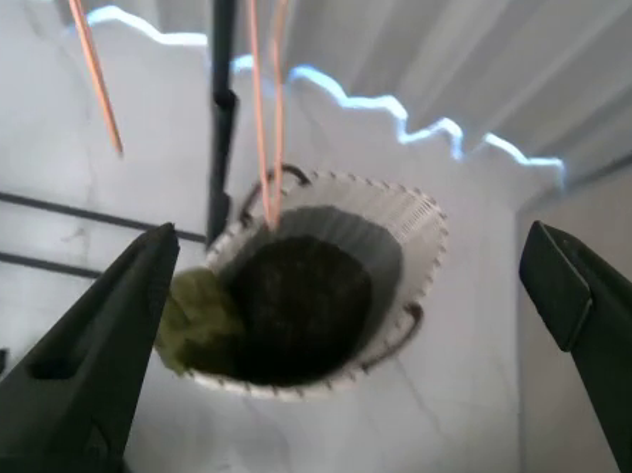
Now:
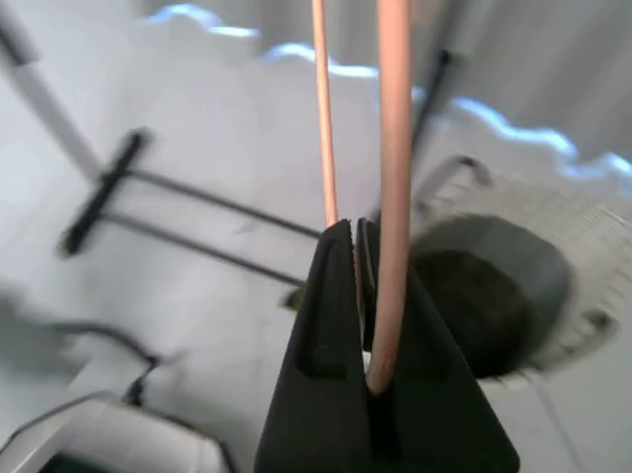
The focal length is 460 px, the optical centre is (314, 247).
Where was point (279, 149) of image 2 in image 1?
[104, 136]
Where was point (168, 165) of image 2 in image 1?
out of view
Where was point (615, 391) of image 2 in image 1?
[451, 339]
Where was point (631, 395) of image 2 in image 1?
[464, 340]
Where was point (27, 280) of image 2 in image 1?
out of view
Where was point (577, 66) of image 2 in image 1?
[400, 38]
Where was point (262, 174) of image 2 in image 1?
[88, 166]
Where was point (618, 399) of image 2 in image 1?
[454, 346]
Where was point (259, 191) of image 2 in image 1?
[87, 186]
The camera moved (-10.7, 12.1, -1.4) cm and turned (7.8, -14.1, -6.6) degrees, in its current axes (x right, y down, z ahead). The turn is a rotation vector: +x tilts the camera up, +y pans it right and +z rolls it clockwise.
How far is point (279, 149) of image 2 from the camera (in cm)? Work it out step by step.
Same point in image 1: (104, 136)
Lens distortion: small
Corrected for the turn = (104, 136) rotated by (-7.8, 14.1, 6.6) degrees = (242, 191)
Shift in y = 191 - 149 = 42 px
Pixels from centre = 191 - 247 = -56 px
Depth = (focal length × move down - pixels from centre × move ahead) / shift = (460 × 12.1 - (-56) × (-1.4)) / 42 = (5566 - 78.4) / 42 = 5487.6 / 42 = 130.7 cm
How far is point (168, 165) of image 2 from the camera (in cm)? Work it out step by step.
Same point in image 1: out of view, so can't triangulate
Depth ≈ 128.9 cm
